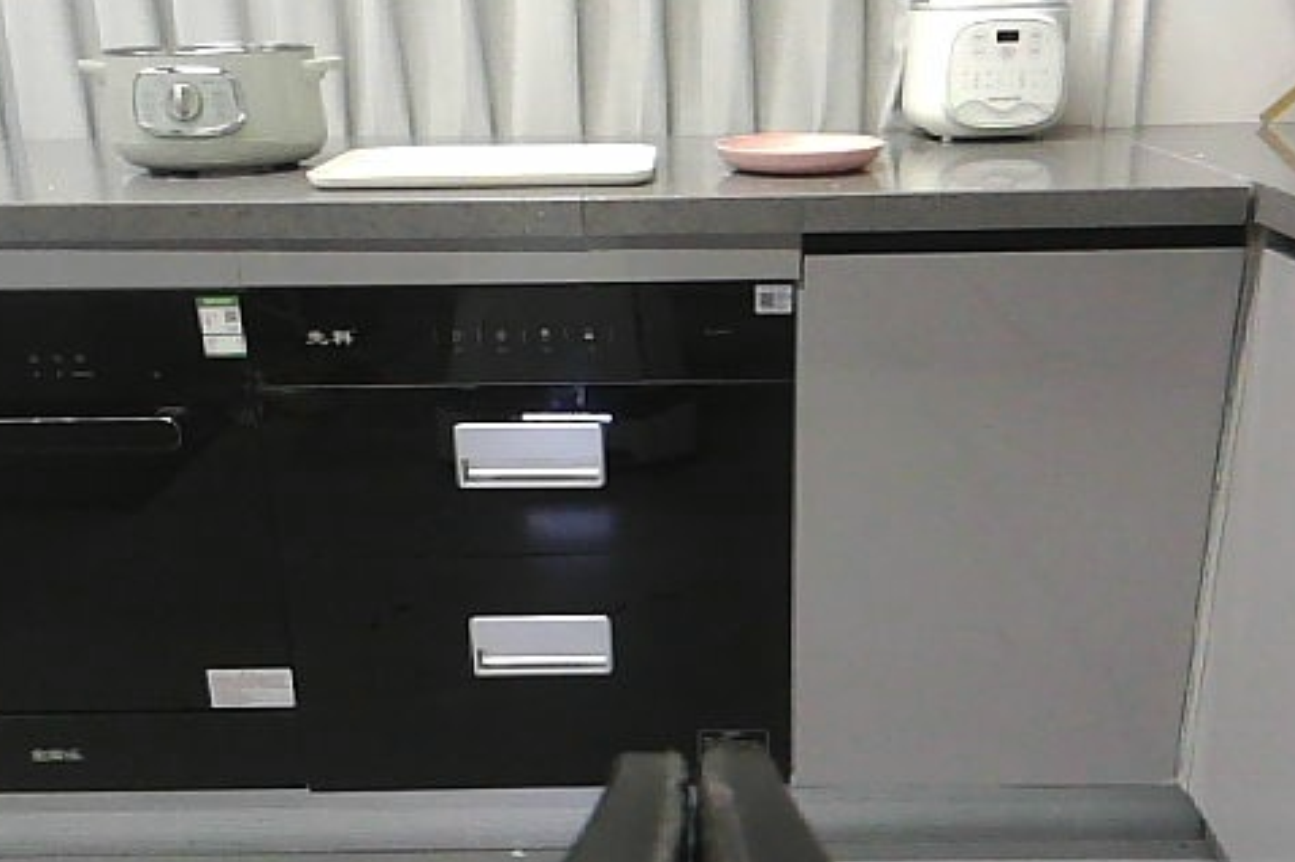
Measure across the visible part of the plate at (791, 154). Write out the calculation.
True span: about 17.4 cm
Opposite edges: (719, 154), (876, 154)
Span in pixels = 876 - 719 = 157 px
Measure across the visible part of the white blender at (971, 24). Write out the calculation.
True span: about 20.0 cm
Opposite edges: (908, 24), (1066, 24)
Span in pixels = 1066 - 908 = 158 px
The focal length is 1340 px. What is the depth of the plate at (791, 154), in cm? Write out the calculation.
Depth = focal length * true span / span in pixels = 1340 * 17.4 / 157 = 148.5 cm
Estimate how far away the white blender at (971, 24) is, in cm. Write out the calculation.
Depth = focal length * true span / span in pixels = 1340 * 20.0 / 158 = 169.6 cm
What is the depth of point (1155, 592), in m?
1.535
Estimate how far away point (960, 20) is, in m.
1.706
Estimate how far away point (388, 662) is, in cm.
158.1
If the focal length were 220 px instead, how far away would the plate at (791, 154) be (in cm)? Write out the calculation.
Depth = focal length * true span / span in pixels = 220 * 17.4 / 157 = 24.4 cm
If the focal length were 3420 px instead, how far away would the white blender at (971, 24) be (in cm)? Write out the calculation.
Depth = focal length * true span / span in pixels = 3420 * 20.0 / 158 = 432.9 cm
